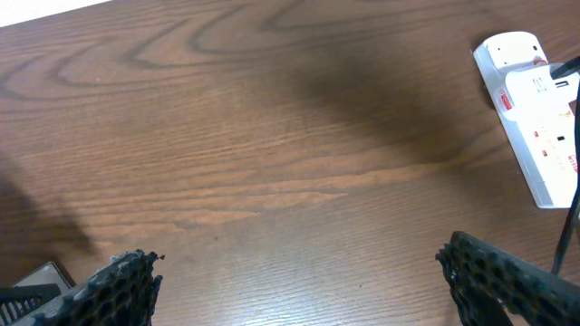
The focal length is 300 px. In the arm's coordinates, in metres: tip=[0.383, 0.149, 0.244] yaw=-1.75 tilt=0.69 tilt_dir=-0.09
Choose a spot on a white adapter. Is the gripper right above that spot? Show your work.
White adapter: at (532, 98)
Spot straight below the gripper: (304, 248)
Gap right in the picture ~ 0.235 m
Gap up in the picture ~ 0.149 m
Picture right, in the arm's axes = (cos(yaw), sin(yaw)) = (cos(-1.75), sin(-1.75)) = (-0.178, -0.984)
Picture up, in the arm's axes = (-sin(yaw), cos(yaw)) = (0.984, -0.178)
Move = gap right * picture right + gap up * picture up = 0.235 * (-0.178, -0.984) + 0.149 * (0.984, -0.178) = (0.105, -0.258) m
Target = tip + move = (0.383, 0.149) + (0.105, -0.258) = (0.488, -0.109) m
Distance to move = sqrt(0.105**2 + (-0.258)**2) = 0.279 m
Lined up (within 0.02 m)? 0.279 >= 0.02, so no
